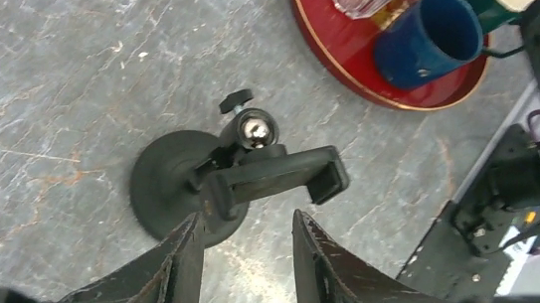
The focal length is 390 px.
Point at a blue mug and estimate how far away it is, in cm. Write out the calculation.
Location: (427, 38)
Opposite edges: (402, 15), (453, 70)
Span in pixels = sqrt((453 - 402)^2 + (70 - 15)^2) = 75 px
Physical span: about 8.1 cm
Depth = focal length * physical span / span in pixels = 390 * 8.1 / 75 = 42.1 cm
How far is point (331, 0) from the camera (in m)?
0.477
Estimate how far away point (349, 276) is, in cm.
8.7
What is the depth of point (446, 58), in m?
0.399
